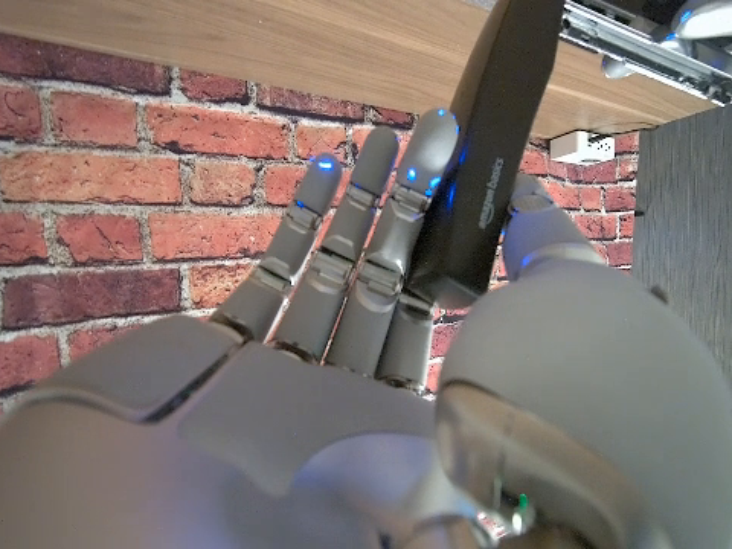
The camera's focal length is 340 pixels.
depth of pixel (112, 287) = 456 millimeters
depth of pixel (709, 240) = 1415 millimeters
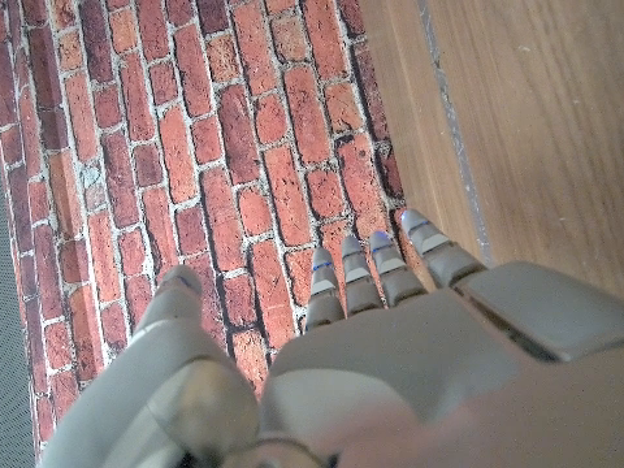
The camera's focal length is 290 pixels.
depth of pixel (537, 63) = 147 millimeters
depth of pixel (358, 138) = 537 millimeters
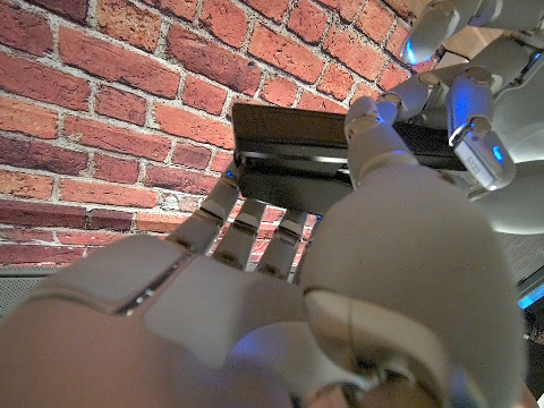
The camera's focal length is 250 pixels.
depth of pixel (506, 108) = 151 millimeters
depth of pixel (103, 82) = 491 millimeters
